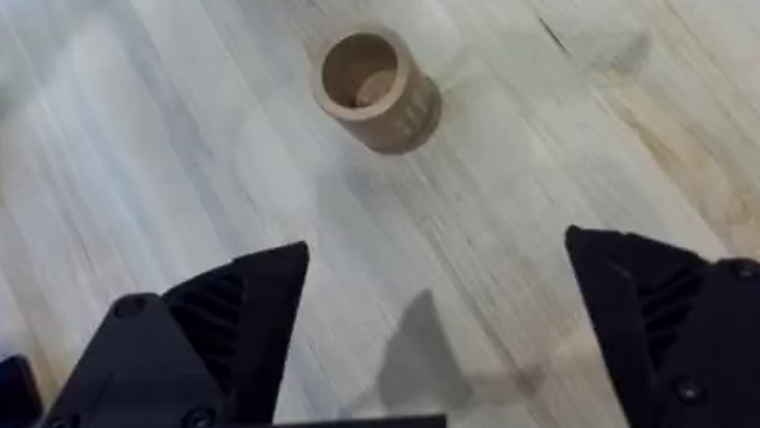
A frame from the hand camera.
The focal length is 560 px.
Edge to edge, how wide is the tan-brown container at (359, 61)? Tell me briefly.
Answer: Around 2.0 inches, I'd say.
